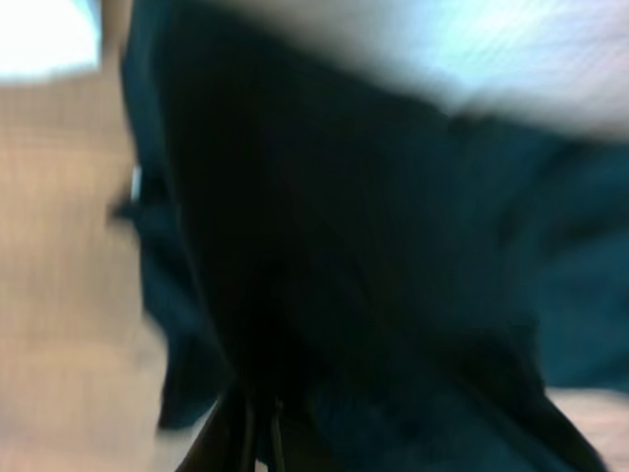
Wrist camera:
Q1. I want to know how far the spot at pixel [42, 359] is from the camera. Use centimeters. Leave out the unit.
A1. 35.9

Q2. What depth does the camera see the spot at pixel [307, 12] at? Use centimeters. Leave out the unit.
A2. 25.9

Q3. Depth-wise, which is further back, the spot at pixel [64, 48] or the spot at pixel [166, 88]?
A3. spot at pixel [166, 88]

